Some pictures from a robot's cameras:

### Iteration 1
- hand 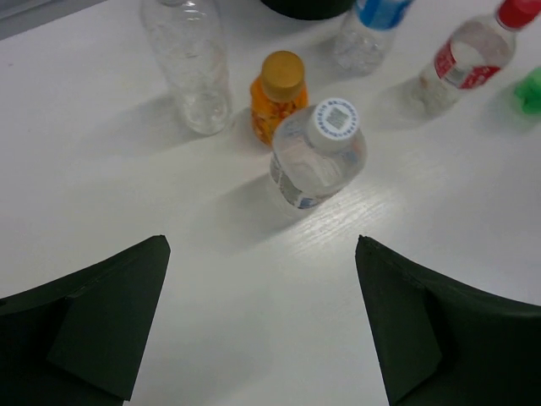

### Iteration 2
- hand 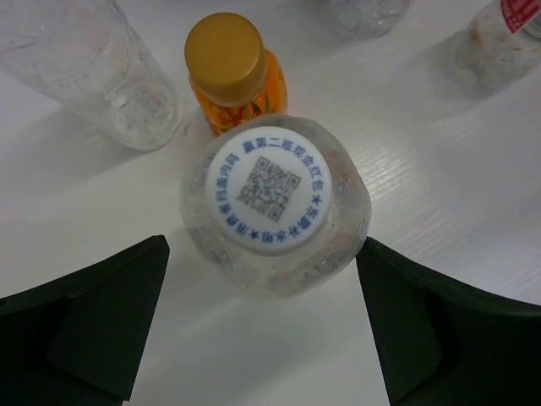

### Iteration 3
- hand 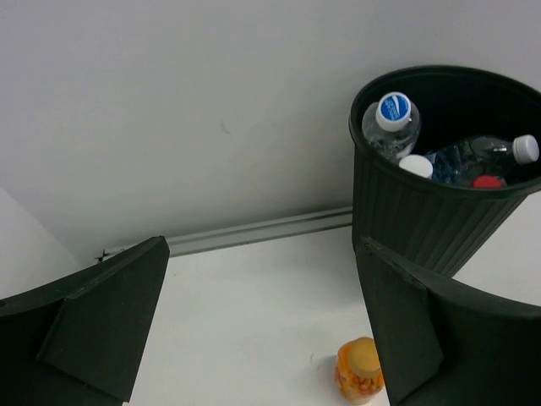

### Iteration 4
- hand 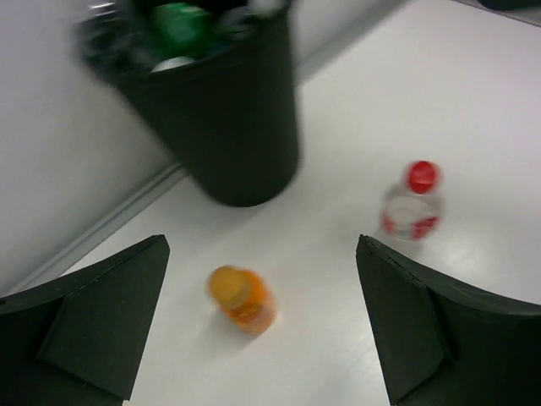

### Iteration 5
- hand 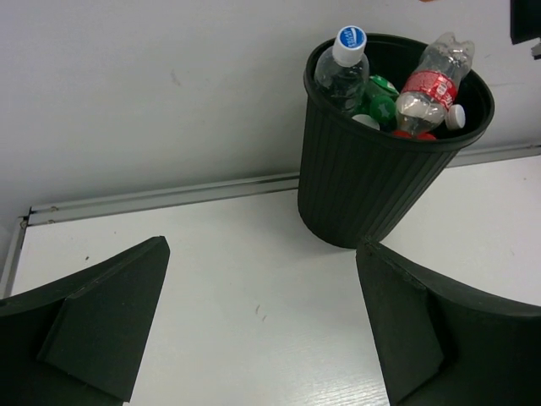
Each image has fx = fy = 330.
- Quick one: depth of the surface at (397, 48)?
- 491 millimetres
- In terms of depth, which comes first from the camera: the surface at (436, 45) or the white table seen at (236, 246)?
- the surface at (436, 45)
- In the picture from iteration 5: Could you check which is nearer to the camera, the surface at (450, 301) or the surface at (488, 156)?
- the surface at (450, 301)
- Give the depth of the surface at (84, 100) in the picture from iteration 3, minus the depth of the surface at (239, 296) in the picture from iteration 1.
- 92 millimetres
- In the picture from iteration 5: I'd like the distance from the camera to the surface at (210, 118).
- 569 millimetres
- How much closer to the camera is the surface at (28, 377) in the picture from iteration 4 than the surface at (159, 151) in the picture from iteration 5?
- 527 millimetres
